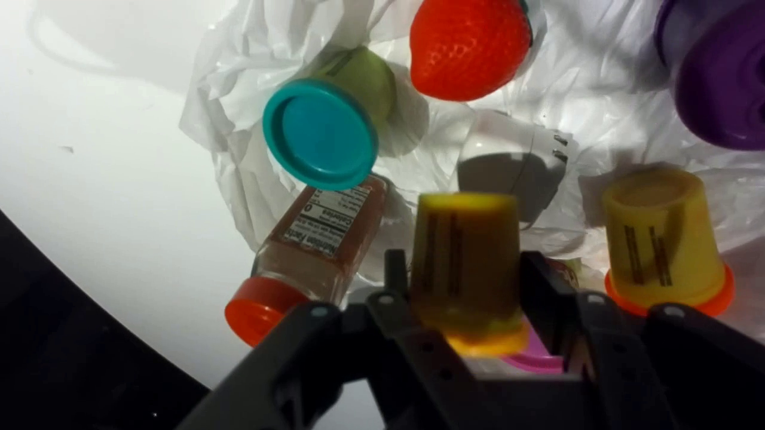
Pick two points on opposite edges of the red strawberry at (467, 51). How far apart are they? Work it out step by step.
Physical size ~ 4.6 cm
Endpoints: (410, 51), (532, 51)
Apparent size = 532 - 410 = 122 px
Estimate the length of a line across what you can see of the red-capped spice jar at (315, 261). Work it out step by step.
Physical size ~ 4.7 cm
Endpoints: (268, 234), (351, 282)
Apparent size = sqrt((351 - 268)**2 + (282 - 234)**2) = 96 px
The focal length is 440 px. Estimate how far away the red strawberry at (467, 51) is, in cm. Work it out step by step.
Depth = focal length * physical size / apparent size = 440 * 4.6 / 122 = 16.6 cm
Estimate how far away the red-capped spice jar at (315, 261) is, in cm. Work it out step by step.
Depth = focal length * physical size / apparent size = 440 * 4.7 / 96 = 21.5 cm
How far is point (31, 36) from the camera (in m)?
0.281
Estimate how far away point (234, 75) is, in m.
0.181
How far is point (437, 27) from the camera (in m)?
0.157
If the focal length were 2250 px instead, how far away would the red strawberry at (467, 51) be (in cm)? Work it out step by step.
Depth = focal length * physical size / apparent size = 2250 * 4.6 / 122 = 84.8 cm
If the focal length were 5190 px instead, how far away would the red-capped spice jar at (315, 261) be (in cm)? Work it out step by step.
Depth = focal length * physical size / apparent size = 5190 * 4.7 / 96 = 254.1 cm
